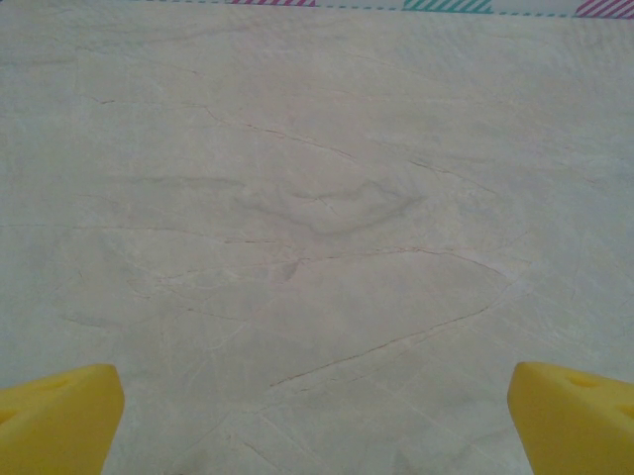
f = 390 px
Give the depth of the spot at 523,371 relative to the camera. Measure in meters. 0.088
I want to know how far the spot at 187,198 is from the spot at 190,302. Measure in meters. 0.062
Give me the direct distance from the spot at 396,258 to the spot at 462,104. Measure in meters. 0.147
State how much farther from the camera the spot at 462,104 is than the spot at 496,183. Measure in meters. 0.048
Tell me the distance between the camera and the spot at 69,20. Measure in meters. 0.322
